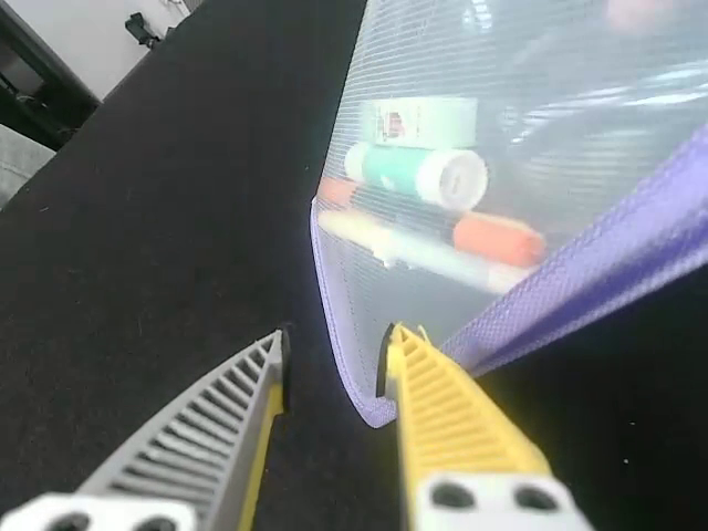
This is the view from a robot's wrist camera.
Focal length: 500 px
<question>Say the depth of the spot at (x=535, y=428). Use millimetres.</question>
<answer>It's 196 millimetres away.</answer>
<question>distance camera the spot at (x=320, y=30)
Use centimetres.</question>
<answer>It's roughly 37.6 centimetres from the lens.</answer>
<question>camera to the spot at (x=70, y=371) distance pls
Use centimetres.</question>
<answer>Estimated at 30.3 centimetres.</answer>
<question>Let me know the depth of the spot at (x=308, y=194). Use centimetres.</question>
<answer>30.2 centimetres.</answer>
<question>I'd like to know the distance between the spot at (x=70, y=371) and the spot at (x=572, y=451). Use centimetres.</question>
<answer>Best guess: 27.4 centimetres.</answer>
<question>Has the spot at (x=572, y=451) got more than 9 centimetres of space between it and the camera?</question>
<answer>yes</answer>
